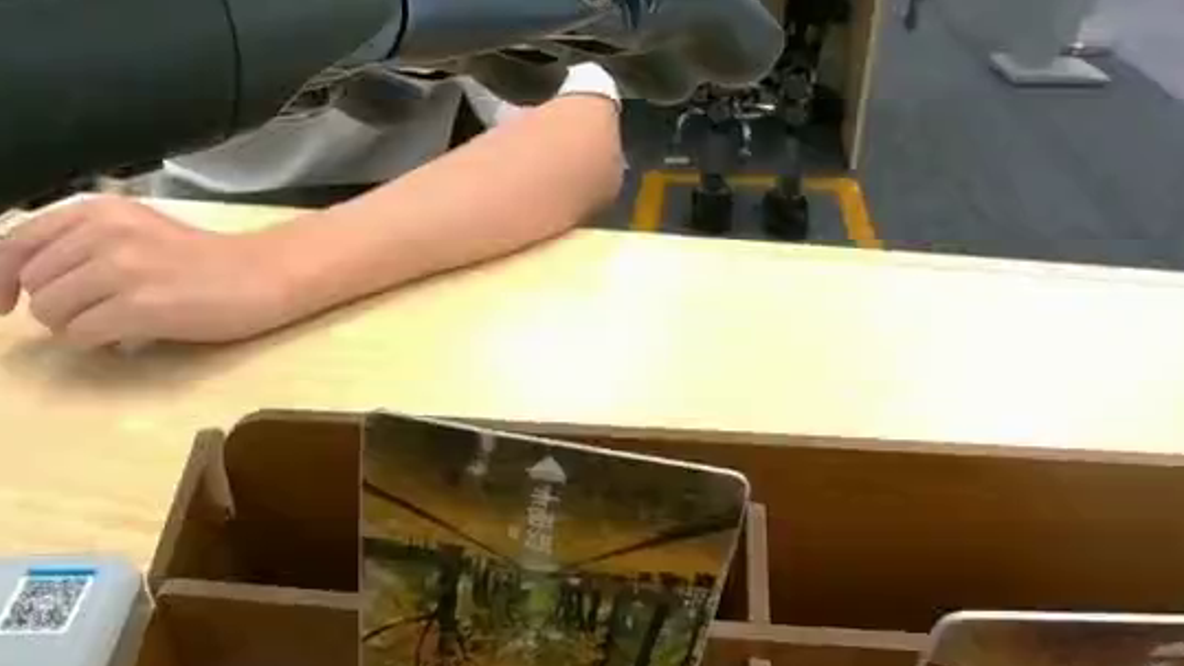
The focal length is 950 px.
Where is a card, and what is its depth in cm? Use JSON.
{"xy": [543, 596], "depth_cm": 14.2}
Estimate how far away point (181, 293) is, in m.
0.42
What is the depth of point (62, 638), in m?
0.26
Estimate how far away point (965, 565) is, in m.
0.17
